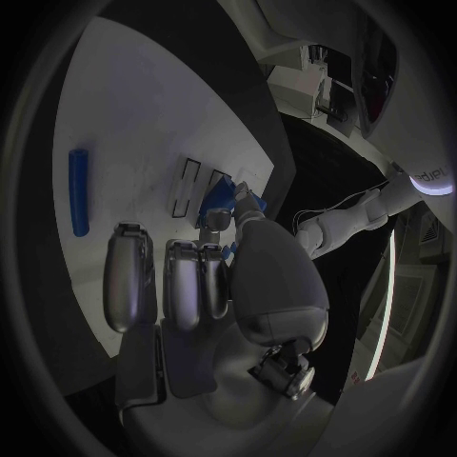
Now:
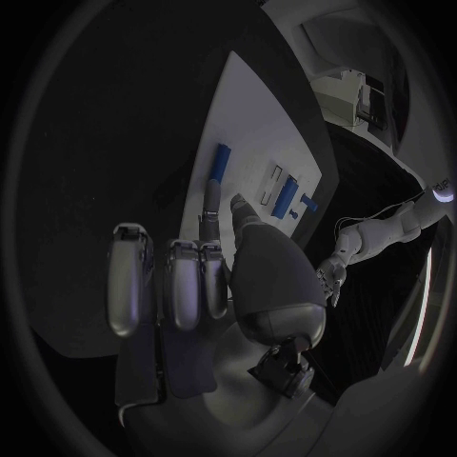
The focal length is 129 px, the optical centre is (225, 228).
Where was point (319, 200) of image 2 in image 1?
[271, 195]
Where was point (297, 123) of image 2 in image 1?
[230, 98]
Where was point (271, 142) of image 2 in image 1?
[181, 125]
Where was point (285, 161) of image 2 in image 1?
[212, 151]
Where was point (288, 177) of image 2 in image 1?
[215, 173]
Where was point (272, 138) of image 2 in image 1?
[183, 120]
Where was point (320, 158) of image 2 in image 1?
[270, 147]
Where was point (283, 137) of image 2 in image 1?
[204, 117]
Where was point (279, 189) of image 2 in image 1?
[203, 192]
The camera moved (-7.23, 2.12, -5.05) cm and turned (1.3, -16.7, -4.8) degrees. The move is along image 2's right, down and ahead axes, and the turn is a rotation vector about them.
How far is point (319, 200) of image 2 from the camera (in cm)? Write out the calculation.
In image 1: (271, 195)
Lens distortion: too large to triangulate
Depth by eye ≈ 44.3 cm
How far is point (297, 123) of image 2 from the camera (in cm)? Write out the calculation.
In image 1: (230, 98)
Lens distortion: too large to triangulate
Depth by eye ≈ 17.9 cm
